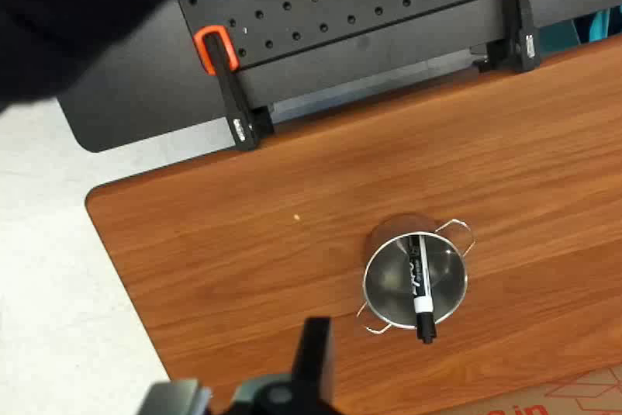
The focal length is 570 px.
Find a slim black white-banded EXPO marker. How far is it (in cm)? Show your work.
Location: (416, 240)
Opposite edges: (415, 235), (427, 343)
Span in the image = √((427 − 415)² + (343 − 235)²) = 109 px
Real span ≈ 10.4 cm
Depth = focal length × real span / span in the image = 570 × 10.4 / 109 = 54.4 cm
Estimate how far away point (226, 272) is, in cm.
58.3
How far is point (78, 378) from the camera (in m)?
1.483
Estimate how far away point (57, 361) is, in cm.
146.1
